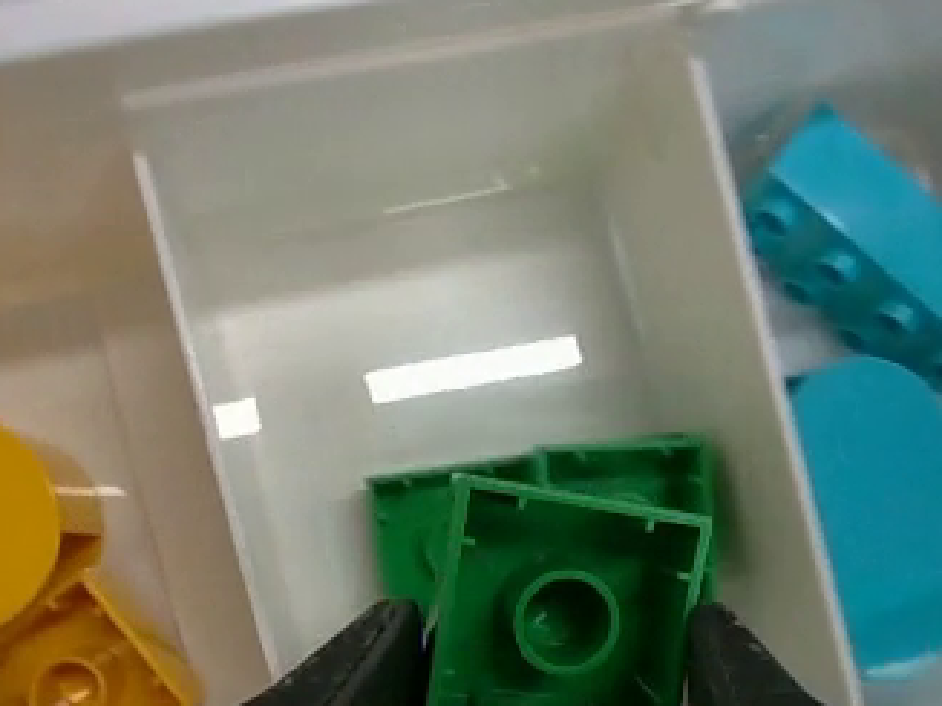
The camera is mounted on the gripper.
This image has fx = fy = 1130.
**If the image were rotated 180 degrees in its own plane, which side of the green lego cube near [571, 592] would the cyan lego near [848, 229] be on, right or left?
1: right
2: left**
2

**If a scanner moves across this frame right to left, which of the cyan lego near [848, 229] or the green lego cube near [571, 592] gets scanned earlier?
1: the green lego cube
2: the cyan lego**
2

